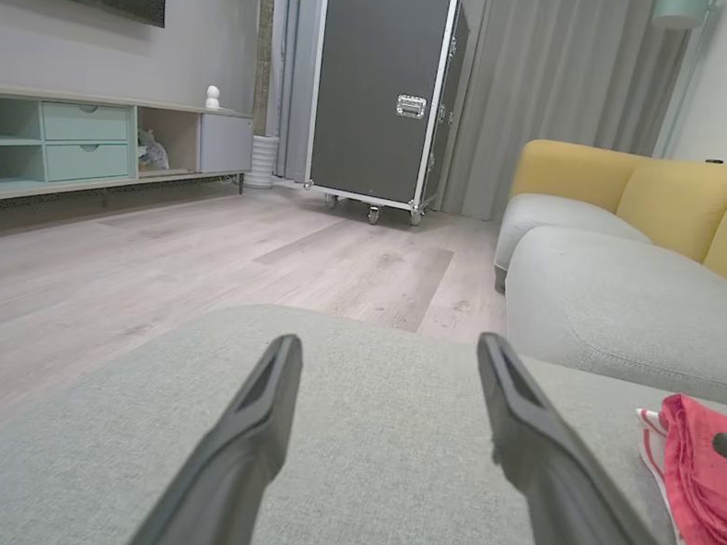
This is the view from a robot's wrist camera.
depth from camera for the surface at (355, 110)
Approximately 104.2 in.
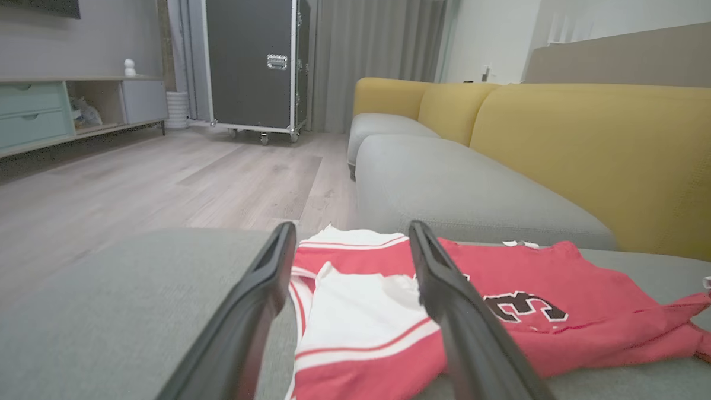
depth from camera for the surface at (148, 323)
Approximately 9.7 in.
